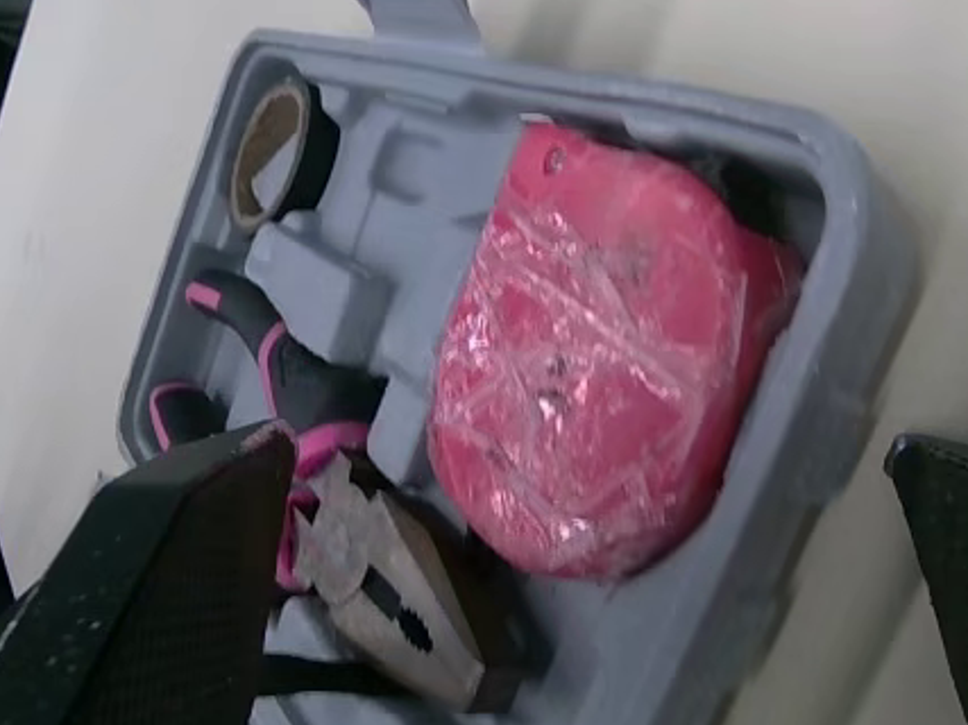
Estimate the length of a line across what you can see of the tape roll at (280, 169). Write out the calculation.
Real size ≈ 3.7 cm
Edges: (262, 226), (310, 82)
Apparent size = √((310 - 262)² + (226 - 82)²) = 152 px
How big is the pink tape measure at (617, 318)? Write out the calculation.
Real size ≈ 5.7 cm
Edges: (518, 566), (678, 167)
Apparent size = √((678 - 518)² + (566 - 167)²) = 430 px
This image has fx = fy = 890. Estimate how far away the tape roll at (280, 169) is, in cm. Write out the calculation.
Depth = focal length × real size / apparent size = 890 × 3.7 / 152 = 21.7 cm
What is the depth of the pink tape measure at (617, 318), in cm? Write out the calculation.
Depth = focal length × real size / apparent size = 890 × 5.7 / 430 = 11.8 cm
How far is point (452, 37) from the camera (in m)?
0.155
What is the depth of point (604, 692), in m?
0.114
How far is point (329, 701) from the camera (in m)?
0.160
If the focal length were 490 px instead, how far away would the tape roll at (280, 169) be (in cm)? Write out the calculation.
Depth = focal length × real size / apparent size = 490 × 3.7 / 152 = 11.9 cm
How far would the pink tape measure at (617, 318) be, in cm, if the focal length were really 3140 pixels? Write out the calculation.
Depth = focal length × real size / apparent size = 3140 × 5.7 / 430 = 41.6 cm
